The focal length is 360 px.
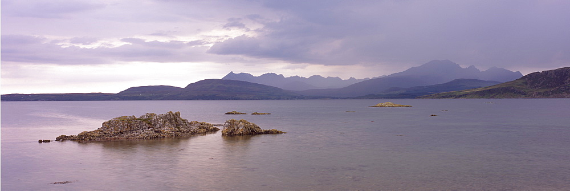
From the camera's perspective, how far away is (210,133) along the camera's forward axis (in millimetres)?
55500

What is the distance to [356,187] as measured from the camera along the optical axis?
21.3m

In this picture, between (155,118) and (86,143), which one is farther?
(155,118)

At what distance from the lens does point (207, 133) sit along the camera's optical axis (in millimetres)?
56344

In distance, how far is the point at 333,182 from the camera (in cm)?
2269

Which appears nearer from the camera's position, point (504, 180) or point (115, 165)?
point (504, 180)

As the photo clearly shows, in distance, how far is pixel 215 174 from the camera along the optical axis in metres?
25.3

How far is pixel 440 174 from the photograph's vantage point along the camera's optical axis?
81.7ft

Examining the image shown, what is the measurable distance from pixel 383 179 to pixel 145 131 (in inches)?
1439

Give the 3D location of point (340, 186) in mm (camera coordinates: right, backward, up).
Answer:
(3333, -21625, -5492)

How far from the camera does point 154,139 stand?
46562 millimetres

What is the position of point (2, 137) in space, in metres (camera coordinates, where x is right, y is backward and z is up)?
(-40.31, -50.94, -6.02)

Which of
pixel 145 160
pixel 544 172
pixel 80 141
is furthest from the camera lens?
pixel 80 141

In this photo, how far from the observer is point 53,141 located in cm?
4559

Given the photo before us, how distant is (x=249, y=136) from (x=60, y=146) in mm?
22711

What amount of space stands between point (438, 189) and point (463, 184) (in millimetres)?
2310

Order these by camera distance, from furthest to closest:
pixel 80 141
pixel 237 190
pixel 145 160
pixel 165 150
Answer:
pixel 80 141 > pixel 165 150 > pixel 145 160 > pixel 237 190

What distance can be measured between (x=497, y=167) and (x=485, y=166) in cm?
78

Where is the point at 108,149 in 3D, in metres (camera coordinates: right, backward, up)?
(-18.54, -37.38, -5.67)

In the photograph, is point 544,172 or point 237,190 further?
point 544,172

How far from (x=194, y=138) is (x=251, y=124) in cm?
954

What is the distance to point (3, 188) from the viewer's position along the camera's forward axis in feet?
71.3

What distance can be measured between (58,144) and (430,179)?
40876 millimetres
